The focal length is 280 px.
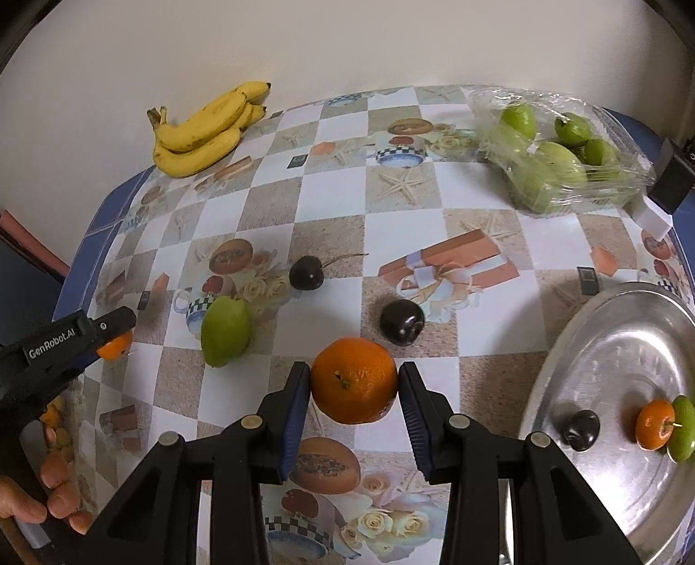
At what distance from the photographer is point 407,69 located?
0.312 meters

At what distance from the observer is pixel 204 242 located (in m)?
0.276

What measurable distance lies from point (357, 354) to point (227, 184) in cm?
29.8

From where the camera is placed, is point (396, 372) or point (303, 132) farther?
point (303, 132)

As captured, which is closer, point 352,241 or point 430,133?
point 352,241

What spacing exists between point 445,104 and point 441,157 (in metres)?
0.118

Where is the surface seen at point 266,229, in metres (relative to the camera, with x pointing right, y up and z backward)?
(-0.078, 0.052, -0.259)

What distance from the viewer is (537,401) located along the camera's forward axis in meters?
0.112

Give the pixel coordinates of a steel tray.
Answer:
(594, 349)

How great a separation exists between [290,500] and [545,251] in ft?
0.867

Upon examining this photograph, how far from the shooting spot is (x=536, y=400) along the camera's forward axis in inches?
4.45

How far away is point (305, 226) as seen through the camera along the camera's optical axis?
247mm

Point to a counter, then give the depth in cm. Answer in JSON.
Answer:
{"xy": [335, 204], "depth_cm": 25.1}

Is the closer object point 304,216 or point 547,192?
point 547,192

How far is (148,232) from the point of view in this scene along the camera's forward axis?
0.329 m

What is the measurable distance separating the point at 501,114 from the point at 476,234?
14.1 cm

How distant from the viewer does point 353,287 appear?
20.8 centimetres

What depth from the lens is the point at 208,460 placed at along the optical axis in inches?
2.42

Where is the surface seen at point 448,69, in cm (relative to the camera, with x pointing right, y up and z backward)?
(14.3, 31.3, -29.9)
